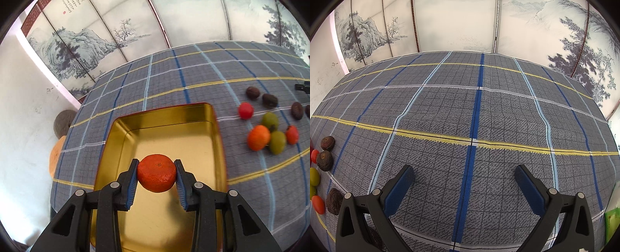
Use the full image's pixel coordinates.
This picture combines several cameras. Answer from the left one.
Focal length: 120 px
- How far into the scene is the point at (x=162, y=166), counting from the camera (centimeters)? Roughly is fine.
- 10 cm.
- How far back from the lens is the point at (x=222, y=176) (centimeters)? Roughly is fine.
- 11 cm.
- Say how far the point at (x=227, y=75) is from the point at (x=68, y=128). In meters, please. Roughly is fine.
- 1.68 m.
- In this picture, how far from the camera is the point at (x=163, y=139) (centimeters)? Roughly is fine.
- 21 cm.
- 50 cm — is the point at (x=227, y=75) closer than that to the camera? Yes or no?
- Yes.
